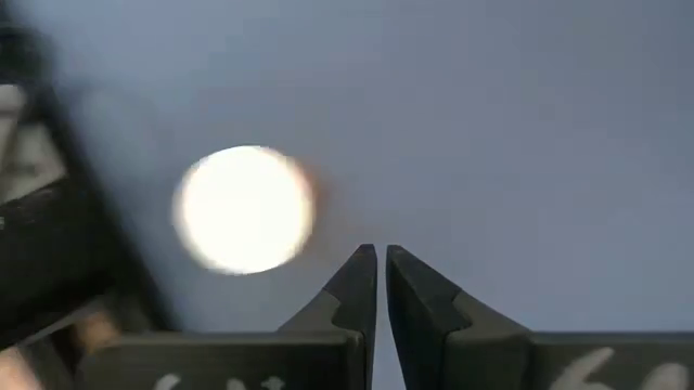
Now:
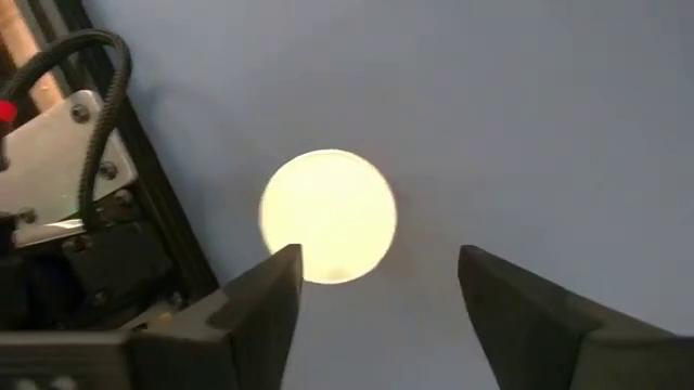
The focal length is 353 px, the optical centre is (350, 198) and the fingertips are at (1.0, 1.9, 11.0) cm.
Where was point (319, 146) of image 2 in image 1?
[241, 142]
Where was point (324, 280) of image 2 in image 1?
[237, 269]
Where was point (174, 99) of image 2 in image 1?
[101, 95]
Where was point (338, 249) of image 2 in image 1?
[248, 240]
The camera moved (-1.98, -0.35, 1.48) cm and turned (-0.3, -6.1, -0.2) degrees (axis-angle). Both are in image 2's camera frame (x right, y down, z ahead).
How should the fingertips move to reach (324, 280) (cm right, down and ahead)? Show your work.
Match in image 1: (237, 269)
Lens distortion: small
Without the rotation = (237, 269) rotated by (0.3, 6.1, 0.2) degrees = (277, 265)
Parallax in x = 277 - 324 = -47 px
Pixels from centre = 277 - 350 = -73 px
Depth = (focal length * move right - pixels from centre * move ahead) / parallax = (353 * (-1.98) - (-73) * 1.48) / (-47) = (-698.94 - (-108.04)) / (-47) = -590.9 / (-47) = 12.6 cm
Right of the camera = (x - centre x) * depth / focal length = (324 - 350) * 12.6 / 353 = -0.9 cm
Down from the camera = (y - centre y) * depth / focal length = (280 - 198) * 12.6 / 353 = 2.9 cm
From the fingertips = (right, down, depth) - fingertips = (-0.9, 2.9, 12.6) - (1.0, 1.9, 11.0) = (-1.9, 1.0, 1.6) cm
Between the fingers? maybe
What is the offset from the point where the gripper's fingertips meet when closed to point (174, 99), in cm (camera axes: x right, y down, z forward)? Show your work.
Match in image 1: (101, 95)
Lens distortion: small, but the shift is too small to rely on once the turn is undone
Depth ~ 18.8 cm
Right of the camera ~ -9.5 cm
Down from the camera ~ -5.4 cm
From the fingertips = (right, down, depth) - fingertips = (-9.5, -5.4, 18.8) - (1.0, 1.9, 11.0) = (-10.5, -7.3, 7.8) cm
Between the fingers? no
